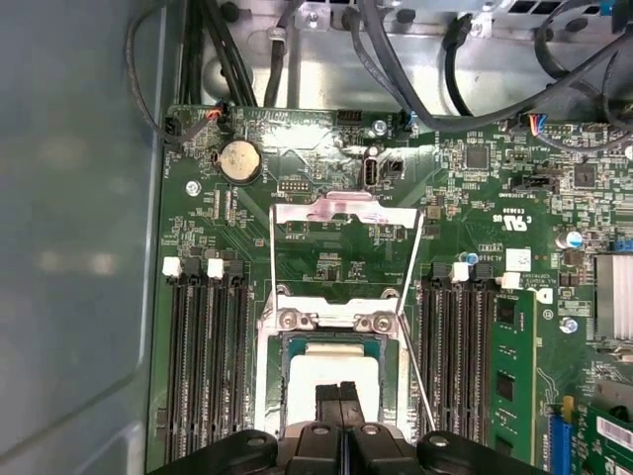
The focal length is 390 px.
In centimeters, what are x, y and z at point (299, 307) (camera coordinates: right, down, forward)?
(-0.7, 3.1, 18.8)

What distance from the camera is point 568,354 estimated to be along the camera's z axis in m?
0.199

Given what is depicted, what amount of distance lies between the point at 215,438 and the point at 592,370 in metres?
0.194

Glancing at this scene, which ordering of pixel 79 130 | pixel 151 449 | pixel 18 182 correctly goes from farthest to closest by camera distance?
pixel 151 449 > pixel 79 130 > pixel 18 182

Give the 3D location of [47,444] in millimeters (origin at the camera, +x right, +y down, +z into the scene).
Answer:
(-83, 63, 120)

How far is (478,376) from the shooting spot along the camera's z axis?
0.193 m

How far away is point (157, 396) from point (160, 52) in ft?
0.560

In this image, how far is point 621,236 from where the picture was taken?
0.204m

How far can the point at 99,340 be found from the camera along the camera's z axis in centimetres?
14.9

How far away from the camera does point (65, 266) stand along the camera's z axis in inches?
4.97

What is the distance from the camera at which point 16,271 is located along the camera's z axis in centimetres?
10.4

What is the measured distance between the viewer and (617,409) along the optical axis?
0.534 ft

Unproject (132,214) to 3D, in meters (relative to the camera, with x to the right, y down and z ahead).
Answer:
(-0.081, -0.012, 0.174)

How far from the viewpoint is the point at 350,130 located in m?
0.204

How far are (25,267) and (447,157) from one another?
0.608ft

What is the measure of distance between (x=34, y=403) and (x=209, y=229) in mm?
105

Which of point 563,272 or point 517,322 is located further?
point 563,272

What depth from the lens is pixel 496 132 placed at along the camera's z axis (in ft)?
0.676

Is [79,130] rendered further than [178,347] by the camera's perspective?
No

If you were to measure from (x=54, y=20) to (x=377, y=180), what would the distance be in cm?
13.5

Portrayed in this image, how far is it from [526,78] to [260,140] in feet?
0.512

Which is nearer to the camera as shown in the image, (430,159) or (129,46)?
(129,46)

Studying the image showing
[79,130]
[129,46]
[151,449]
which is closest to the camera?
[79,130]
